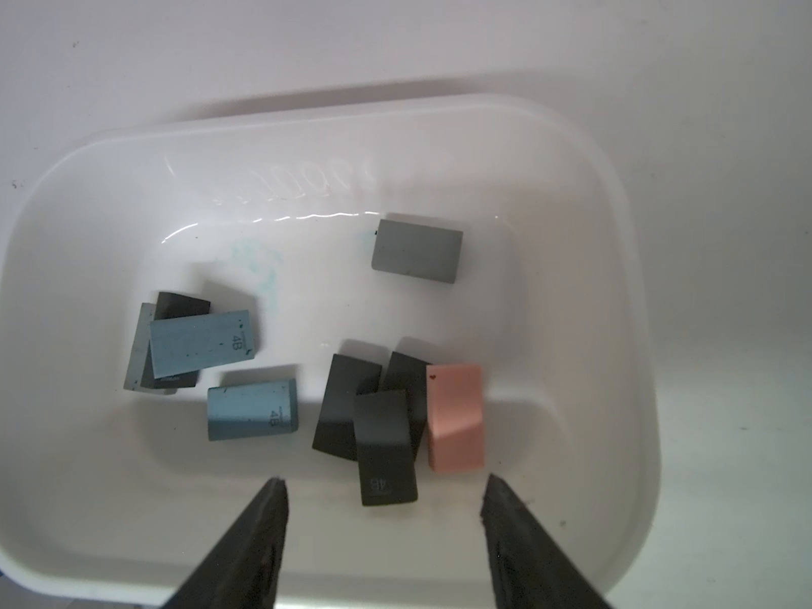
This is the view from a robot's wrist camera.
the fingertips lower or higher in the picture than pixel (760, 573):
higher
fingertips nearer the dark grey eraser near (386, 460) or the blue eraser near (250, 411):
dark grey eraser
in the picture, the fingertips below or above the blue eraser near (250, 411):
below
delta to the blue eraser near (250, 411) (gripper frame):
left: 0.068 m / down: 0.037 m / forward: 0.070 m
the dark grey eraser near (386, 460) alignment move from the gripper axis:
right: 0.001 m / down: 0.044 m
